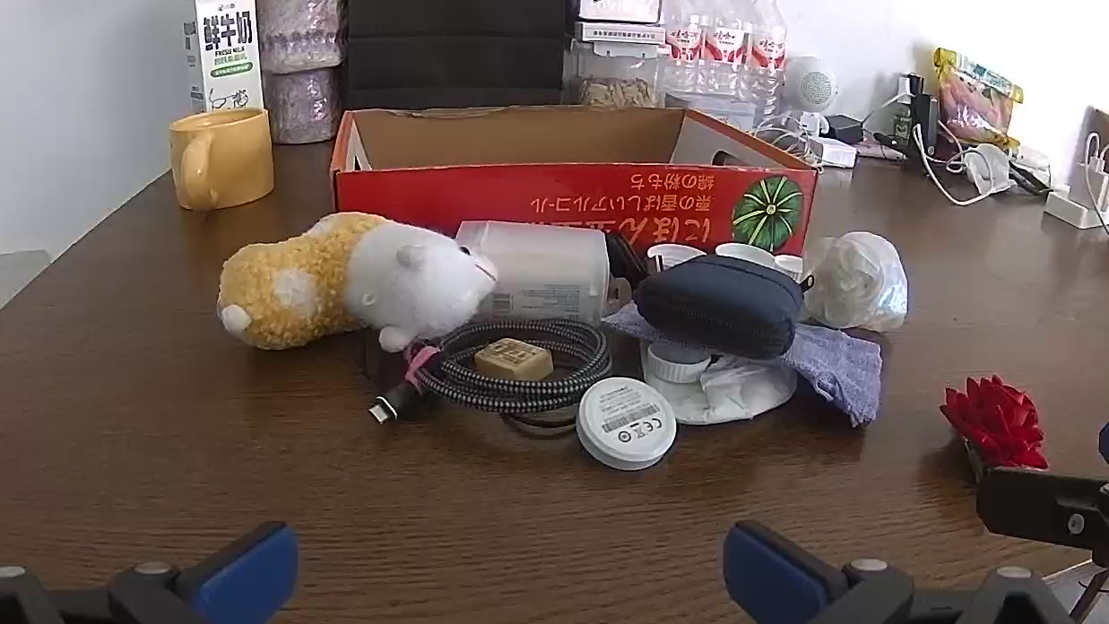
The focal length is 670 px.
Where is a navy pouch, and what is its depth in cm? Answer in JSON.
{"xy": [717, 303], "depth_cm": 26.6}
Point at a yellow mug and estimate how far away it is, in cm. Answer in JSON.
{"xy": [219, 150], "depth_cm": 51.2}
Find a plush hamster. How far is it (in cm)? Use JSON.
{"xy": [359, 266], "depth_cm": 30.3}
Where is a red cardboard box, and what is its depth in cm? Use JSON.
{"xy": [647, 174], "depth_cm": 39.9}
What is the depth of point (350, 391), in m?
0.30
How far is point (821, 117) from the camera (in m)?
0.83
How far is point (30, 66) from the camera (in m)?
0.74
